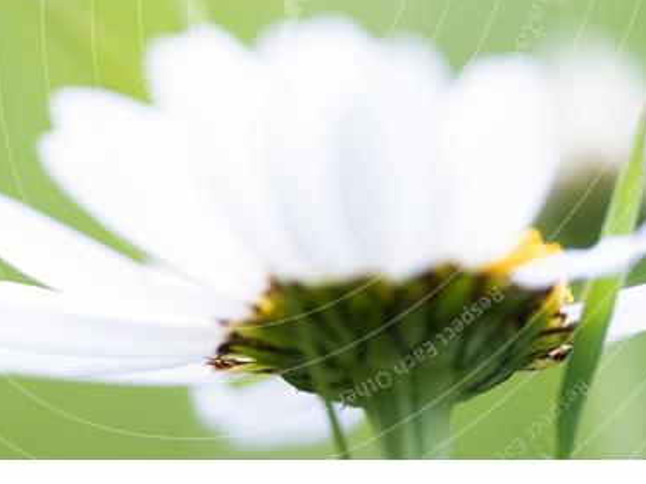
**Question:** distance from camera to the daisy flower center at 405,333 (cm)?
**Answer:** About 9 centimeters.

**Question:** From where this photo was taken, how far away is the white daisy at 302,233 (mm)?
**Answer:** About 88 millimeters.

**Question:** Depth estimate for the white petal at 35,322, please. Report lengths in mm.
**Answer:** About 91 millimeters.

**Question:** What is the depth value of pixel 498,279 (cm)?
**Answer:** About 9 centimeters.

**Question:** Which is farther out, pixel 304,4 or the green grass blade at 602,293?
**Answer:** Pixel 304,4.

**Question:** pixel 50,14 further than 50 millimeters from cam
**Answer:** Yes.

